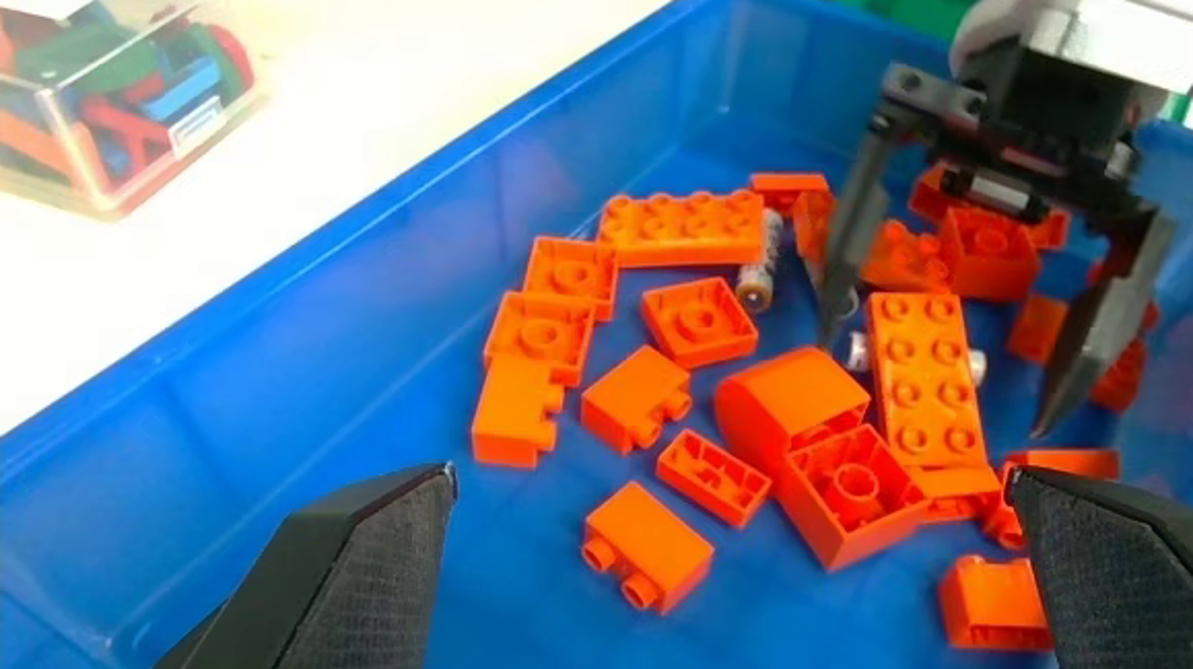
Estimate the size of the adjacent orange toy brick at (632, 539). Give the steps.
Actual size: about 3.1 cm
Edge pixels: (598, 509), (688, 590)
Size in the image = sqrt((688 - 598)^2 + (590 - 509)^2) = 121 px
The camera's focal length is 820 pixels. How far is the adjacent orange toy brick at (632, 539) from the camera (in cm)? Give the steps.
Distance from the camera = focal length * actual size / size in the image = 820 * 3.1 / 121 = 21.0 cm
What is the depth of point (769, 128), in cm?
36.8
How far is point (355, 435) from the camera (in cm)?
23.7
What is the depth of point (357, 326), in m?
0.225
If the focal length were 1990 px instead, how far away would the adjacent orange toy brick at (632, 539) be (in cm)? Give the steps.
Distance from the camera = focal length * actual size / size in the image = 1990 * 3.1 / 121 = 51.0 cm
